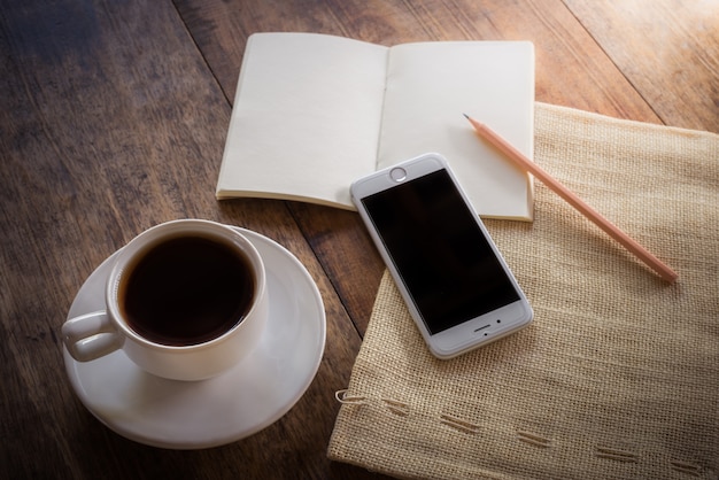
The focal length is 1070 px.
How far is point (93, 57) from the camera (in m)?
0.712
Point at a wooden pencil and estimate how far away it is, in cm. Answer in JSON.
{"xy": [572, 201], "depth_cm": 65.7}
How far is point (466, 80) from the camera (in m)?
0.708
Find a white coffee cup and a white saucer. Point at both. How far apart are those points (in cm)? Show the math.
White coffee cup: at (177, 302), depth ≈ 56.3 cm
White saucer: at (217, 394), depth ≈ 57.2 cm
Offset across the image ≈ 5.4 cm
Depth offset = 57.2 − 56.3 = 0.9 cm
Straight-line distance = √(offset across the image² + depth offset²) = √(5.4² + 0.9²) = 5.5 cm
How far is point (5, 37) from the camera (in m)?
0.715
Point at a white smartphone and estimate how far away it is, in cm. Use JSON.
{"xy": [440, 255], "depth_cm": 63.8}
